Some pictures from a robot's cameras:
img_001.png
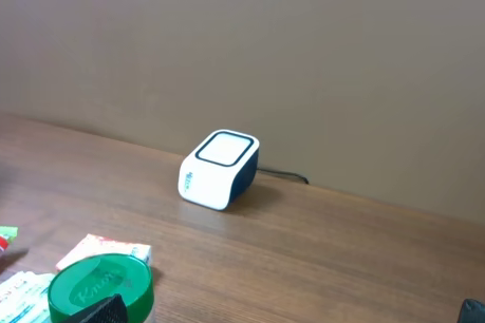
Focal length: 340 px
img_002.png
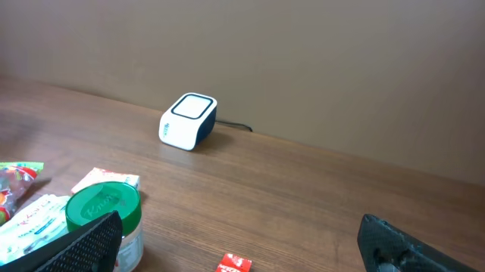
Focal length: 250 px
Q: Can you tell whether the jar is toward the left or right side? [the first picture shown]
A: left
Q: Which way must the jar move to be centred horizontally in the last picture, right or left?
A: right
